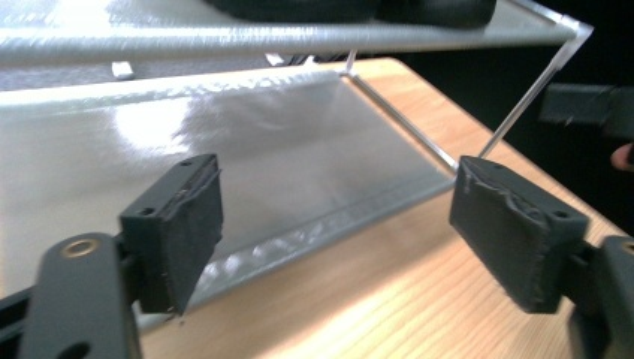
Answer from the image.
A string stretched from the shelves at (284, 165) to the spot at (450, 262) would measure one hundred ninety-eight millimetres.
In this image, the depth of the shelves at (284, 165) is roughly three hundred fifty-seven millimetres.
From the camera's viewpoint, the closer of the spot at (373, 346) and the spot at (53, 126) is the spot at (373, 346).
